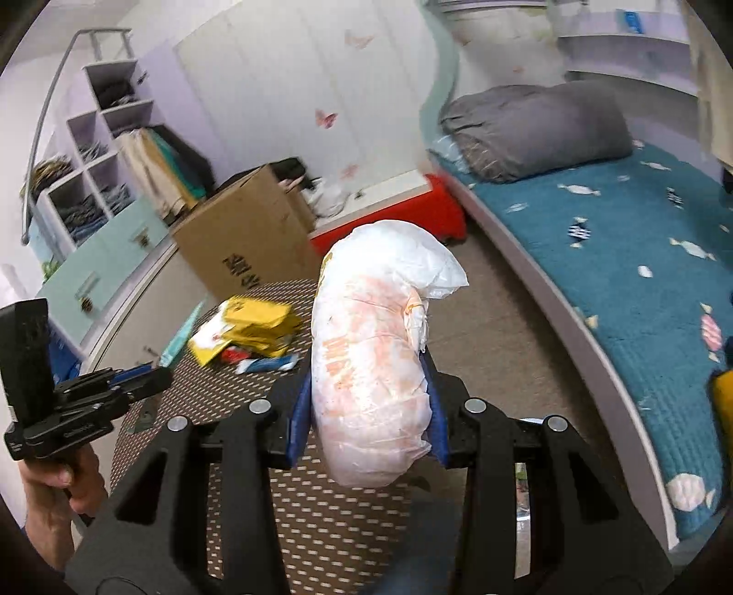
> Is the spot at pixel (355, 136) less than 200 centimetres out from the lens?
yes
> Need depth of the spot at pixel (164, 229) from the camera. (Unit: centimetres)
approx. 106.9 centimetres
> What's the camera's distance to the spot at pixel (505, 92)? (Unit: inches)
approx. 44.6 inches
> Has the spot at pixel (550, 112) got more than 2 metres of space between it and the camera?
no
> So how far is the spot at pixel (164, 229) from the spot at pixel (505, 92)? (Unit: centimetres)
approx. 186.6 centimetres
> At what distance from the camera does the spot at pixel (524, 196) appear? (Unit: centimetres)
approx. 88.0 centimetres
